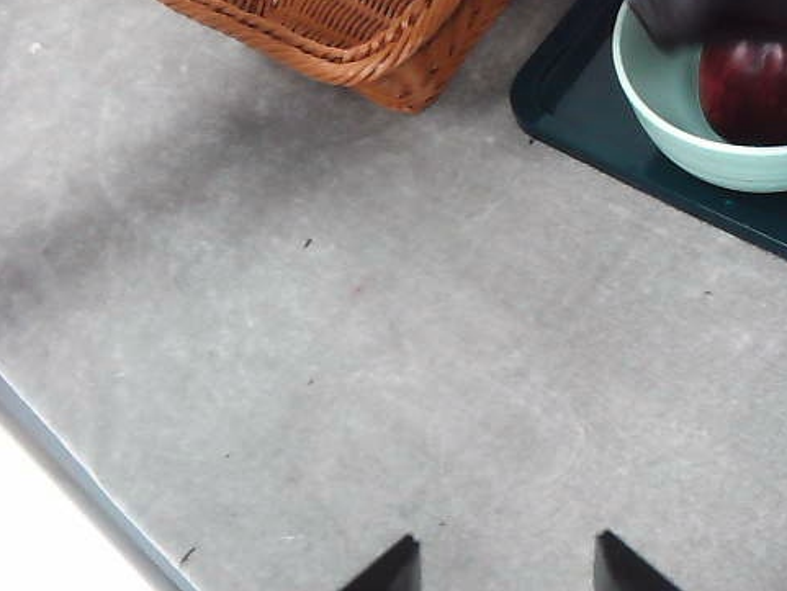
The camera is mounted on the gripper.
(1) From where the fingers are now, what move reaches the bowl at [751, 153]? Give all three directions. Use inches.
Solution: 3.4 in to the right, 2.1 in up, 6.6 in forward
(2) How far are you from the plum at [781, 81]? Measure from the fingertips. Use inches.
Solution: 8.9 in
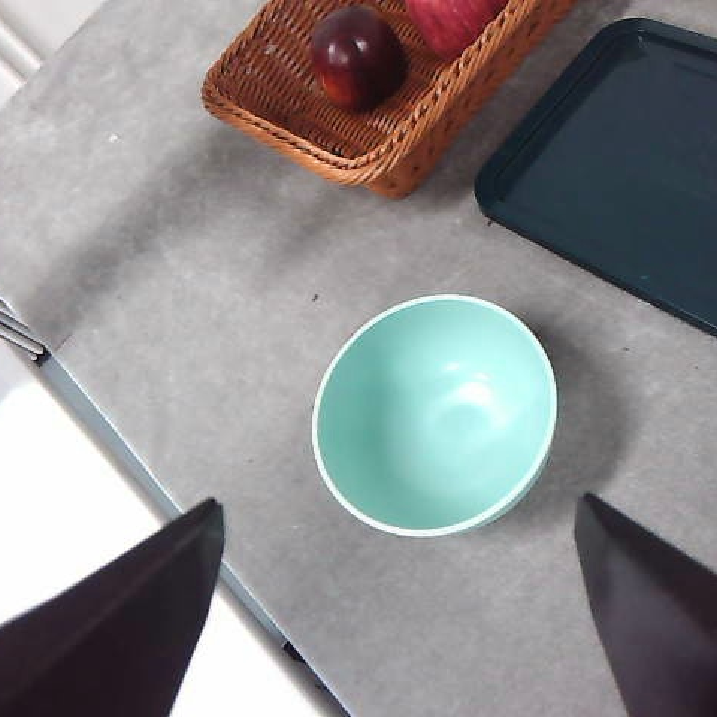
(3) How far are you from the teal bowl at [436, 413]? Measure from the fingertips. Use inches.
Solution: 9.8 in
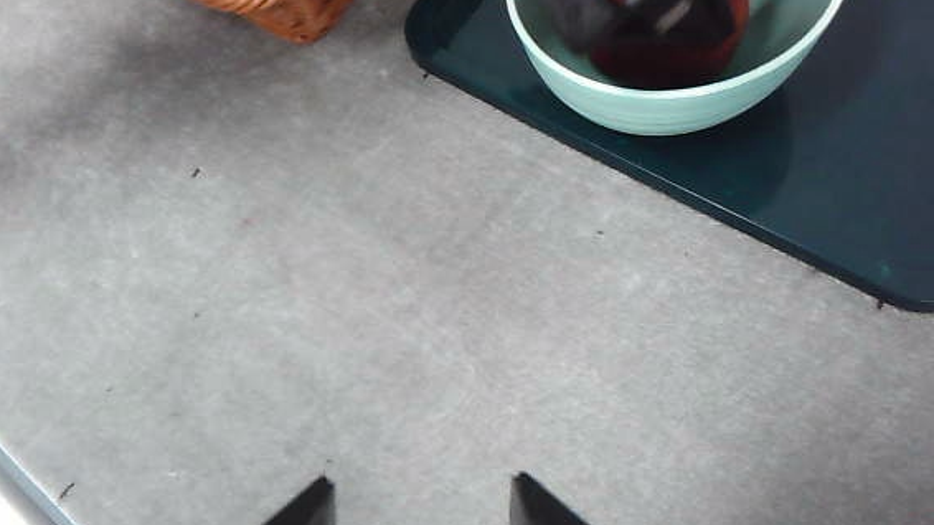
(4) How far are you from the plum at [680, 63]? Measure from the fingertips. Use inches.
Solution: 9.1 in
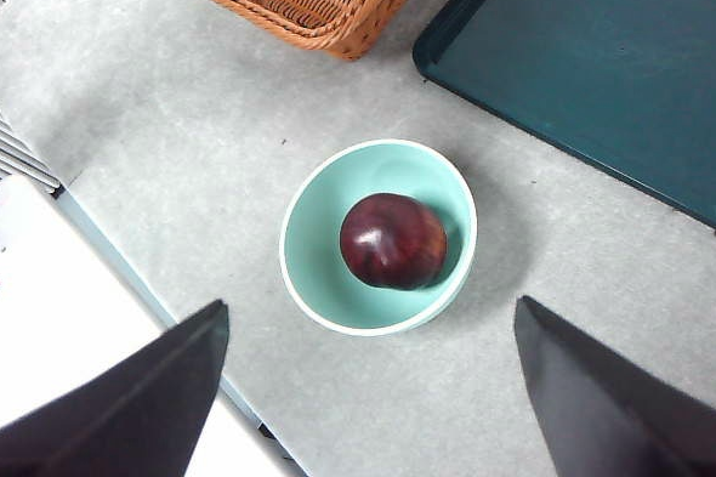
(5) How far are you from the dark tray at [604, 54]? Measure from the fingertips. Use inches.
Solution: 12.5 in
